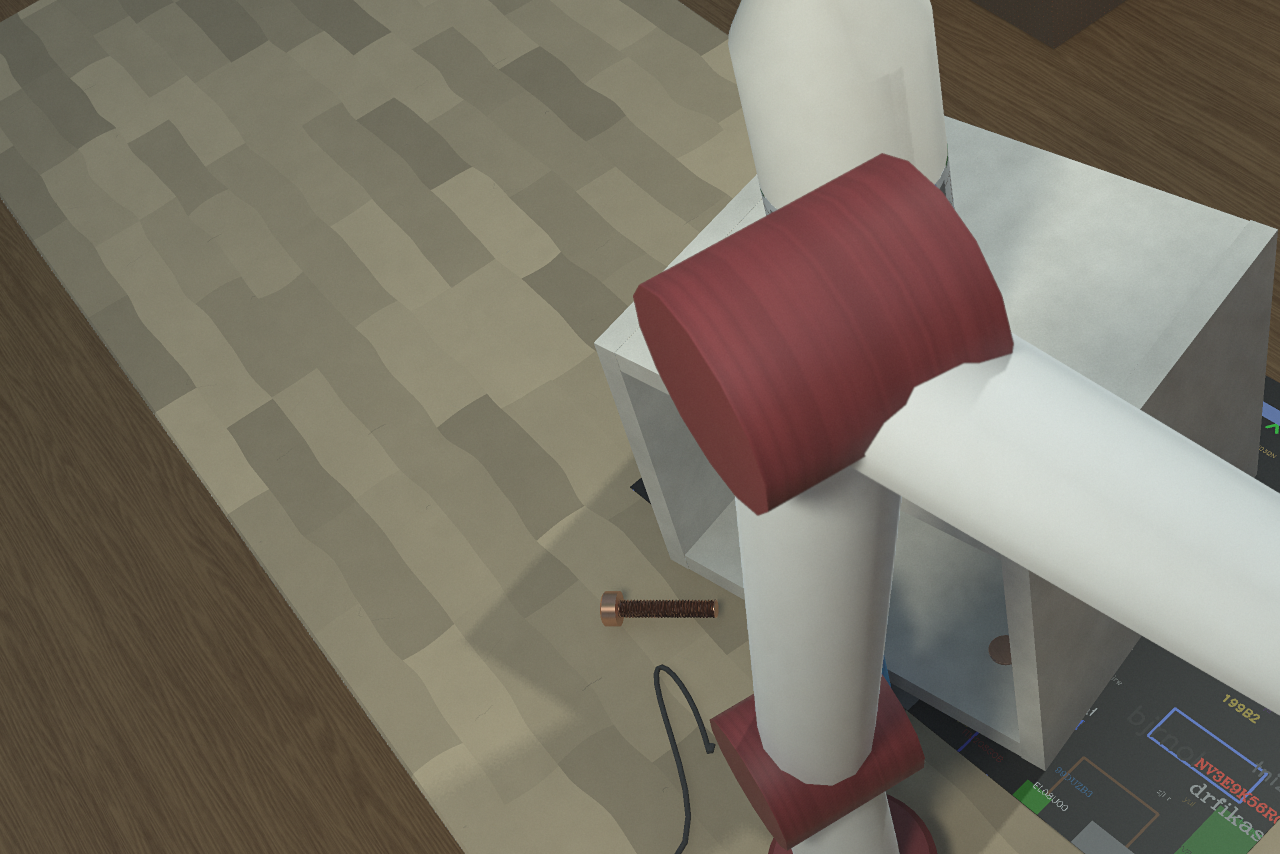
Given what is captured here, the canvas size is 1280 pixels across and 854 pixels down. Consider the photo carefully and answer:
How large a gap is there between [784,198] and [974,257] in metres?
0.334

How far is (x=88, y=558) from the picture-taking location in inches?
83.56

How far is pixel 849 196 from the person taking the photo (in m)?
0.461

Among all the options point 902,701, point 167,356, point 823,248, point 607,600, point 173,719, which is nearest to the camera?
point 823,248

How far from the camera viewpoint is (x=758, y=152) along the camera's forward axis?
0.773 metres

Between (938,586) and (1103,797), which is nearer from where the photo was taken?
(1103,797)

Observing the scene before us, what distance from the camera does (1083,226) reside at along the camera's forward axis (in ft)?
3.133

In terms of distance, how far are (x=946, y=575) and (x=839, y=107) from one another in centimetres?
42.7

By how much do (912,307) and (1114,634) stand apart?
594mm

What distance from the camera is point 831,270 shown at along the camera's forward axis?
0.448 metres

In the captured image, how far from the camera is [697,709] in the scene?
106.3 cm

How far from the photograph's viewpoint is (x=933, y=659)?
1.033 meters

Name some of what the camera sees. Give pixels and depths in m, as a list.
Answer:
- bolt [651, 608]: 1.102 m

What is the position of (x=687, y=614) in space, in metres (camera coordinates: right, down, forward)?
(0.030, 0.119, 1.099)

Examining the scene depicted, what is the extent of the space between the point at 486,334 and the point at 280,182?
0.292 meters

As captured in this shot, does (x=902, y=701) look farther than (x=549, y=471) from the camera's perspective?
No

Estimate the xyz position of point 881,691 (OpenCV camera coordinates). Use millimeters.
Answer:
(114, 125, 816)

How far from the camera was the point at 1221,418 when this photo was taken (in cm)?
98.0
